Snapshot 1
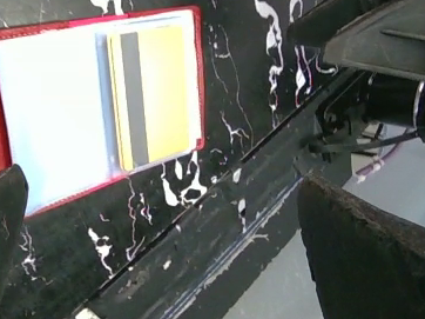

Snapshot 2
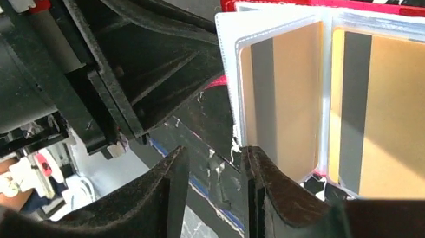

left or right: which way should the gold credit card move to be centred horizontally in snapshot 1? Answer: right
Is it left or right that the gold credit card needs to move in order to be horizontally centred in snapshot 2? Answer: left
